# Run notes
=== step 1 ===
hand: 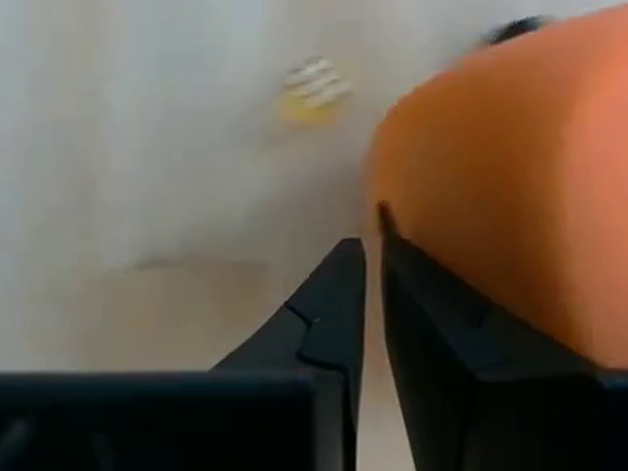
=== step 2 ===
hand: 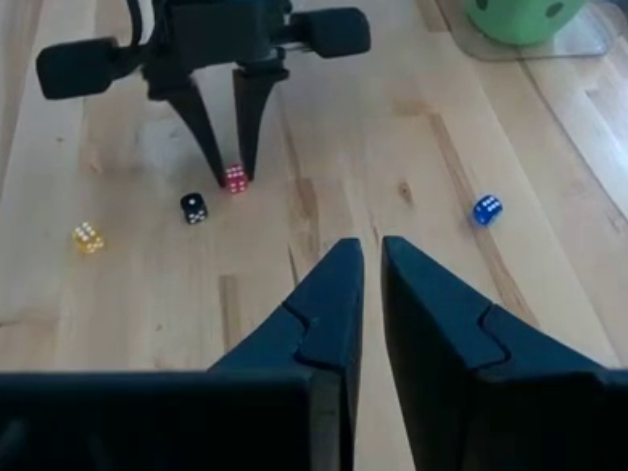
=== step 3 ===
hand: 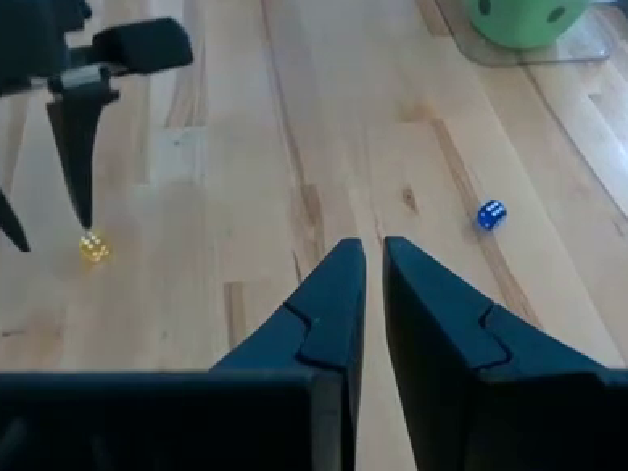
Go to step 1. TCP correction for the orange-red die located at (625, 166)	Right: 0.03 m, then up: 0.03 m
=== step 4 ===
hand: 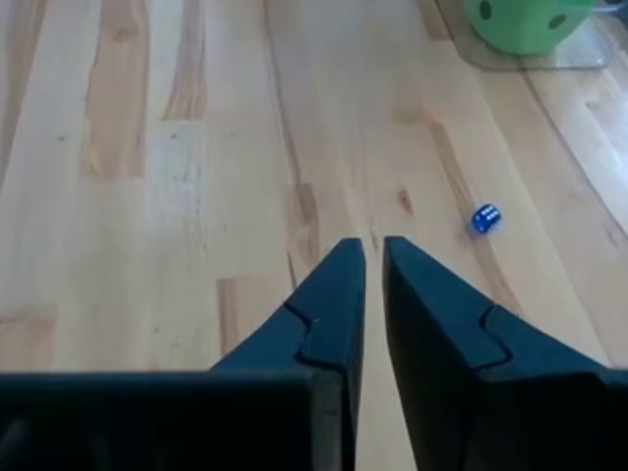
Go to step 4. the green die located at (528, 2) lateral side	Right
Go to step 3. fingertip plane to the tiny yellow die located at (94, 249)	0.18 m
